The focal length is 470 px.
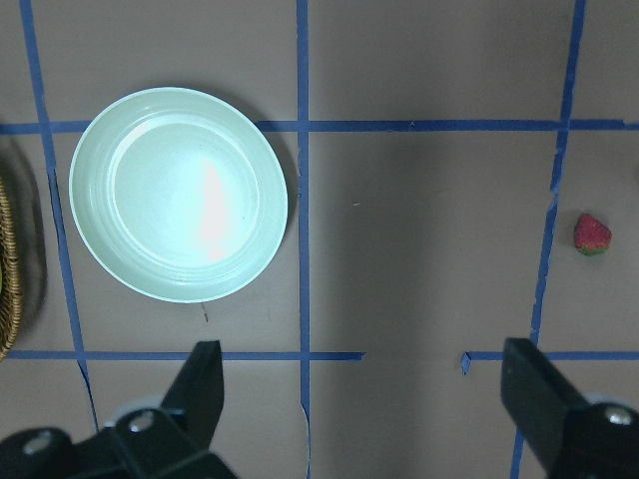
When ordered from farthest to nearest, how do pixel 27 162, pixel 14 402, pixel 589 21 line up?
1. pixel 14 402
2. pixel 27 162
3. pixel 589 21

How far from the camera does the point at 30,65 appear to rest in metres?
0.413

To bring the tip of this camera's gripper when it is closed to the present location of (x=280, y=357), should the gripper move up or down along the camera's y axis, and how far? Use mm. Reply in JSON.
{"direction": "down", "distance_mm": 88}

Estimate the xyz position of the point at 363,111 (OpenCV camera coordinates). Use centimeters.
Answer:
(3.3, -11.4, 42.2)

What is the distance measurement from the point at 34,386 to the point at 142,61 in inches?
14.32

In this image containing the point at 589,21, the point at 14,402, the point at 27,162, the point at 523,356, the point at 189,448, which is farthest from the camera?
the point at 14,402

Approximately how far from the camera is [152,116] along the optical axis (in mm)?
416

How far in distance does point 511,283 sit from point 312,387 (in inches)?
9.20

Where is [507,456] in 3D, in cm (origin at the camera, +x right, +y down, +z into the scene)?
(20.3, 24.7, 52.4)

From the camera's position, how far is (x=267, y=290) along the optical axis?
1.543 ft

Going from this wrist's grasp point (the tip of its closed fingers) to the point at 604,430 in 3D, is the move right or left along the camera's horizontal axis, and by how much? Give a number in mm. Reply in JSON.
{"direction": "right", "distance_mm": 45}

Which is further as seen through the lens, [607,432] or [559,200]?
[559,200]

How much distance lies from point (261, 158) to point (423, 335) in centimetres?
24.3

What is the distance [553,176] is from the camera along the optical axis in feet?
1.433

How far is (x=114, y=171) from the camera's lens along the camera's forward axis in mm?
432

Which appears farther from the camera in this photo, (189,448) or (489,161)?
(489,161)

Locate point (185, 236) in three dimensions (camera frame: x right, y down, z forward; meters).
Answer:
(-0.137, -0.002, 0.450)

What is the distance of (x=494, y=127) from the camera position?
42.5 cm

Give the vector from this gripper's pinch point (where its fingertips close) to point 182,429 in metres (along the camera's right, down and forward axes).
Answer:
(-0.045, 0.006, -0.052)

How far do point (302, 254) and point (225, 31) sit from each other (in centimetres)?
21.3

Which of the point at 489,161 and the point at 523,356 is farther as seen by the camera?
the point at 489,161

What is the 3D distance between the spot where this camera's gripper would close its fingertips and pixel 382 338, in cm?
33.5

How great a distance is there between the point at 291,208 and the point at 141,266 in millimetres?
156

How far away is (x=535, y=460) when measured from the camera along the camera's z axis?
1.723ft

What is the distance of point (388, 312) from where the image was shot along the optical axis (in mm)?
476

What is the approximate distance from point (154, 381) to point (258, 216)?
0.721 feet

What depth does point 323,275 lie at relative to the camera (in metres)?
0.465
